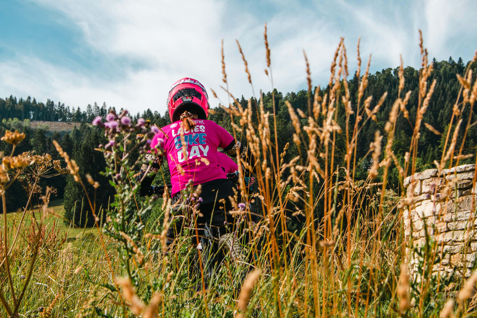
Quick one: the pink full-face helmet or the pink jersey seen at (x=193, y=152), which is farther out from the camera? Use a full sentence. Of the pink jersey seen at (x=193, y=152) and the pink full-face helmet, the more distant from the viewpoint is the pink full-face helmet.
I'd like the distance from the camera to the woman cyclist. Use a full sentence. The distance from the camera to the woman cyclist is 1.77 m.
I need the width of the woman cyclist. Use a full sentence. The woman cyclist is roughly 0.57 m across.
